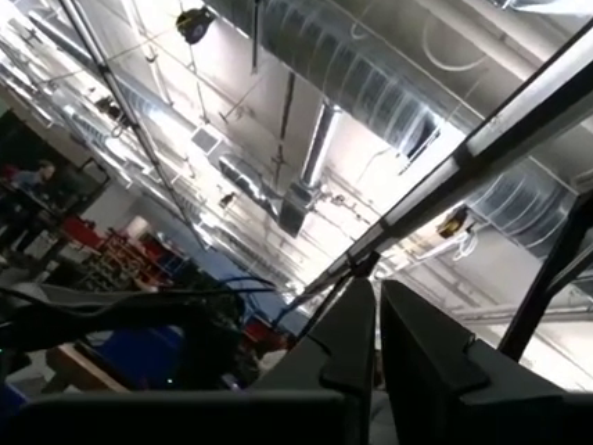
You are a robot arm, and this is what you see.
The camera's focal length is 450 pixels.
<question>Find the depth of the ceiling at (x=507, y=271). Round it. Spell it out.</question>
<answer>three hundred fifty-seven centimetres</answer>
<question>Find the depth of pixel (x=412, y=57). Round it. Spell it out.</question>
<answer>two hundred fifty-one centimetres</answer>
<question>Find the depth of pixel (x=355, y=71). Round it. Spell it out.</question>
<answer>two hundred sixty centimetres</answer>
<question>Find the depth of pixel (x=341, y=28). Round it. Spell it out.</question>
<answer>two hundred fifty-nine centimetres</answer>
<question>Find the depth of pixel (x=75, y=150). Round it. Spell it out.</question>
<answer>five hundred eighty-nine centimetres</answer>
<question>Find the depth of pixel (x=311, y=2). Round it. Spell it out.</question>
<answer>two hundred sixty-two centimetres</answer>
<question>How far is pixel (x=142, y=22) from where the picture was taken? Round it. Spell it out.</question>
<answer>four hundred thirty-two centimetres</answer>
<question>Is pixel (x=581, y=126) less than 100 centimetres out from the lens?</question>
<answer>nope</answer>
